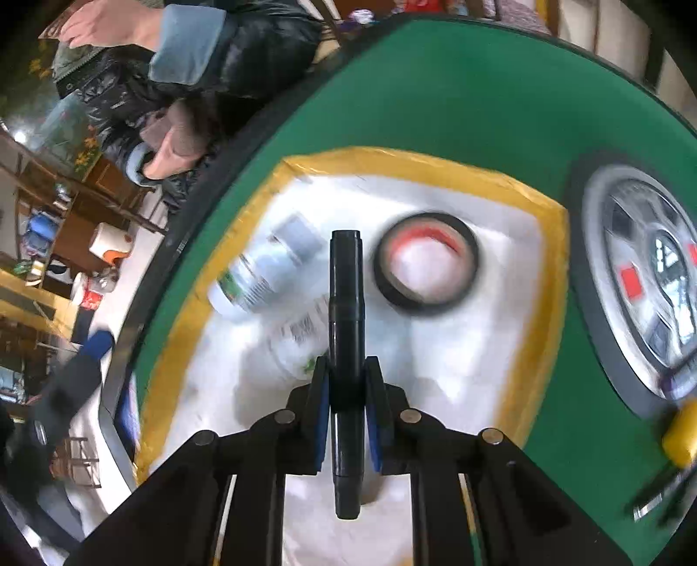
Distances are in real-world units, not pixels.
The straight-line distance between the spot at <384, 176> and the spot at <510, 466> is 151 mm.
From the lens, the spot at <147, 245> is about 1656 mm away.
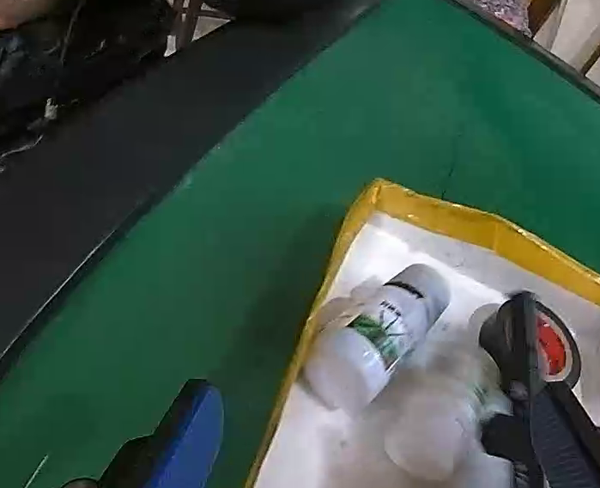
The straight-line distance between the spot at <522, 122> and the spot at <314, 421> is 386 mm.
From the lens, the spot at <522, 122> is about 470 mm away.
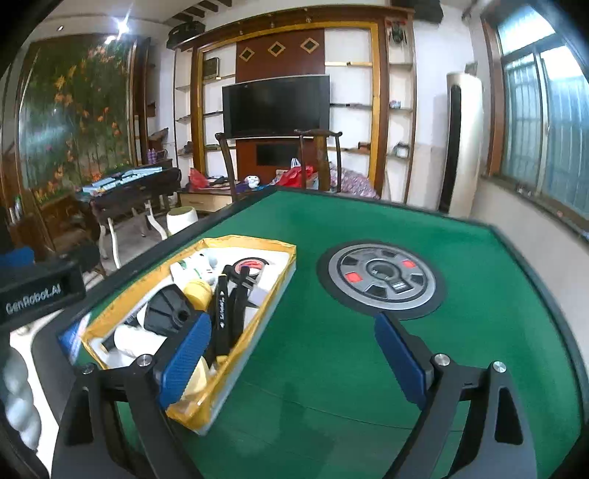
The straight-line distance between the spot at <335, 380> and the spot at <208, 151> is 3115 mm.
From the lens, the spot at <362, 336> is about 250 mm away.
